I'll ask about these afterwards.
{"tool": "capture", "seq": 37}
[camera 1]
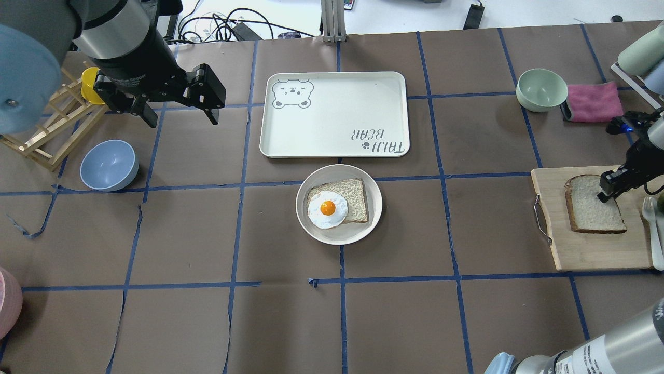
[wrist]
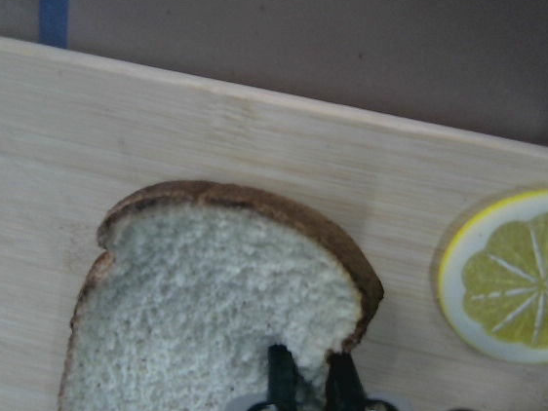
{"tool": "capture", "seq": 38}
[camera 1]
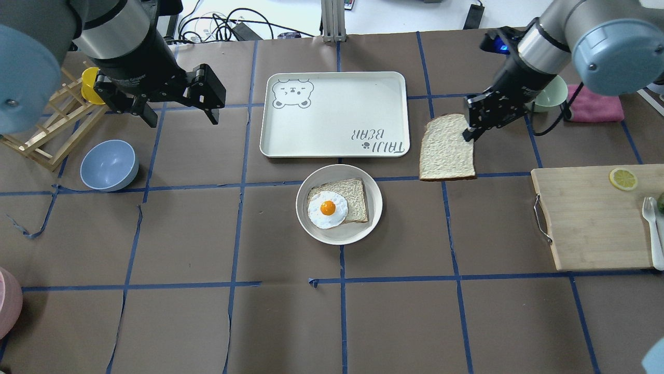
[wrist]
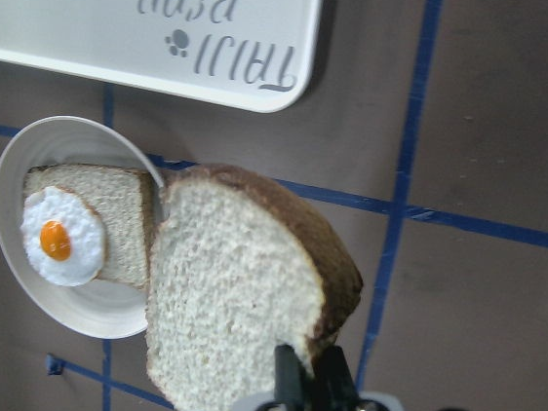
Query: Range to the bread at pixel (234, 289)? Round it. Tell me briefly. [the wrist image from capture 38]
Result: The distance between the lens and the bread at pixel (234, 289) is 6 inches.
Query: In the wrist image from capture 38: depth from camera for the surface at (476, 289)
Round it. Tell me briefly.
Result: Relative to the camera, the surface at (476, 289) sits at a depth of 12 inches.
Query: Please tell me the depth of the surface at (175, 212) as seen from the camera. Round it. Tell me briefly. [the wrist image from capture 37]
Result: The depth of the surface at (175, 212) is 5 inches.
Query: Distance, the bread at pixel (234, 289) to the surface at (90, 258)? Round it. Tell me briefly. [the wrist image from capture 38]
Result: Going straight from the bread at pixel (234, 289) to the surface at (90, 258) covers 11 inches.
